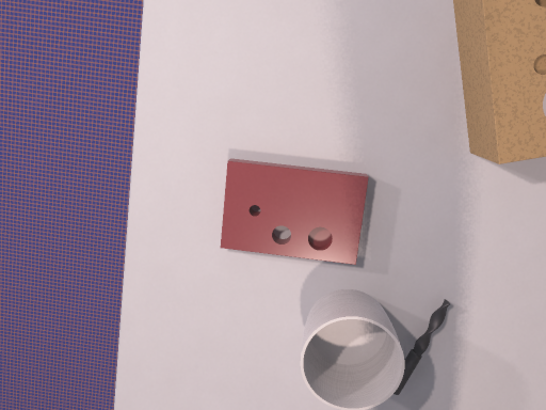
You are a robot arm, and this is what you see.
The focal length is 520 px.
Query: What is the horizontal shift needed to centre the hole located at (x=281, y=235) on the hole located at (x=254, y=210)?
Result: about 3.4 centimeters
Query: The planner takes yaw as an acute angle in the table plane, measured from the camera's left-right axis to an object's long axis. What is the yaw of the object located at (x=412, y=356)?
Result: about 65 degrees
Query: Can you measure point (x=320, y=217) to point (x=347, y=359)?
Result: about 15.6 centimeters
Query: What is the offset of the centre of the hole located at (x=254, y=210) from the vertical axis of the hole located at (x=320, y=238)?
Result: about 6.7 centimeters
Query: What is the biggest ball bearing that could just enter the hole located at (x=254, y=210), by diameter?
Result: about 1.1 centimeters
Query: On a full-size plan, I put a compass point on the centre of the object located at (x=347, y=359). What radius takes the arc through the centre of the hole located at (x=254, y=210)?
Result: about 15.4 centimeters
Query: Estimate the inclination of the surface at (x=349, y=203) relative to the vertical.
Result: about 90 degrees
